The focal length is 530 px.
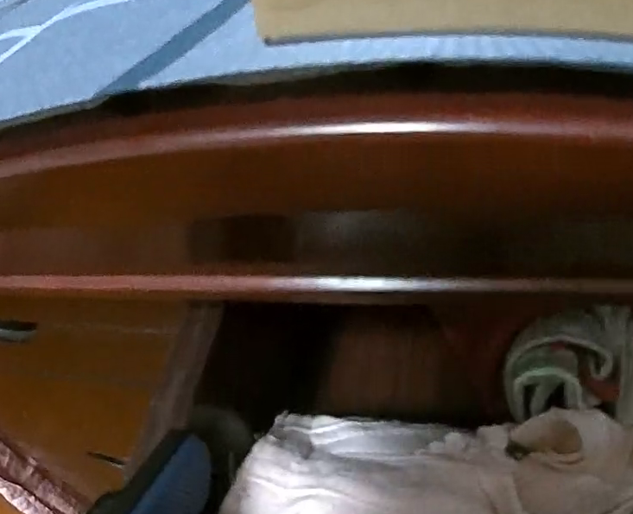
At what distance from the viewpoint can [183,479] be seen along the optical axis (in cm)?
10.1

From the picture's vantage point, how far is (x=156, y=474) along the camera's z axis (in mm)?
94

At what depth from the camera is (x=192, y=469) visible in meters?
0.11

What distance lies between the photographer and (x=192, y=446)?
0.11 meters

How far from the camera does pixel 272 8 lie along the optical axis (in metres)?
0.08
